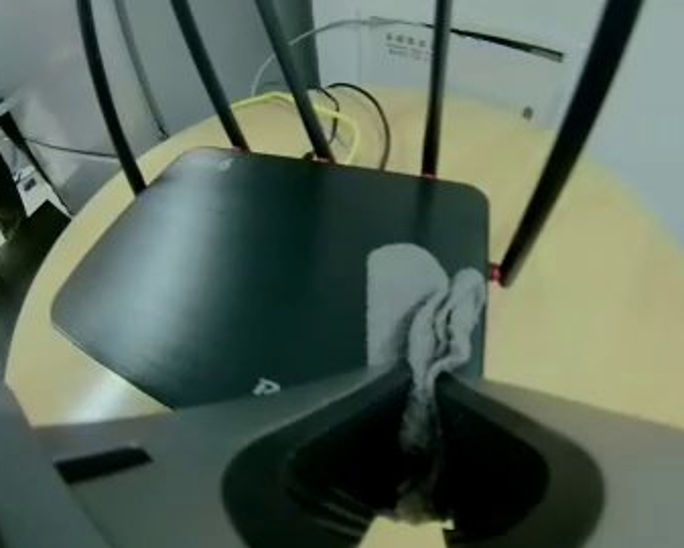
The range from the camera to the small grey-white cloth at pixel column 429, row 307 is 12.0 centimetres.
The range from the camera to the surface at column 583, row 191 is 22.8 centimetres.
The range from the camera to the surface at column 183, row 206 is 20.7 centimetres.
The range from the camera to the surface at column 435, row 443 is 11.1 centimetres.
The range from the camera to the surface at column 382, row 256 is 14.2 centimetres.
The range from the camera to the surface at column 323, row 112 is 32.4 centimetres.
